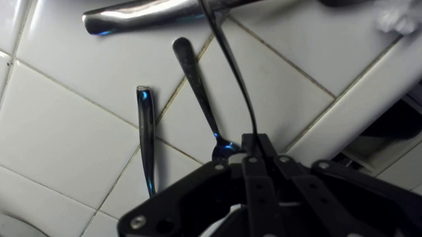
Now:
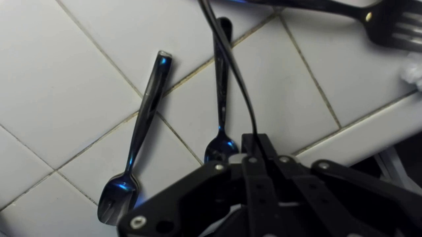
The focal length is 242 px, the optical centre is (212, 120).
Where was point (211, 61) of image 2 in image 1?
[185, 79]
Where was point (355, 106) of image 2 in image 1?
[342, 72]
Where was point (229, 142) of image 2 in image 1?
[228, 145]
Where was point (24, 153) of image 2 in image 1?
[69, 203]
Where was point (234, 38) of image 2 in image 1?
[197, 52]
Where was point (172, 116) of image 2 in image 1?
[172, 136]
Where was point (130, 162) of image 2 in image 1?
[151, 187]
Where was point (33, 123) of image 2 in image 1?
[66, 177]
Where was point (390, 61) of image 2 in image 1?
[360, 16]
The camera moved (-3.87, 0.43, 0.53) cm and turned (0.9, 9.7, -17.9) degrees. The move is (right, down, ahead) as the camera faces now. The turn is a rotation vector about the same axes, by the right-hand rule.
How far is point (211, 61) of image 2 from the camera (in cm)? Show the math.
Same point in image 1: (185, 79)
Lens distortion: small
Without the rotation = (185, 79) rotated by (-0.9, -9.7, 17.9) degrees = (157, 69)
Shift in x = 157 − 211 = -54 px
Pixels from centre = 157 − 212 = -55 px
Depth = (focal length × move right − pixels from centre × move ahead) / shift = (242 × (-3.87) − (-55) × 0.53) / (-54) = (-936.54 − (-29.15)) / (-54) = -907.39 / (-54) = 16.8 cm
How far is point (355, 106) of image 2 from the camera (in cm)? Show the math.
Same point in image 1: (342, 72)
Lens distortion: small
Without the rotation = (342, 72) rotated by (-0.9, -9.7, 17.9) degrees = (301, 112)
Shift in x = 301 − 355 = -54 px
Pixels from centre = 301 − 212 = 89 px
Depth = (focal length × move right − pixels from centre × move ahead) / shift = (242 × (-3.87) − 89 × 0.53) / (-54) = (-936.54 − 47.17) / (-54) = -983.71 / (-54) = 18.2 cm
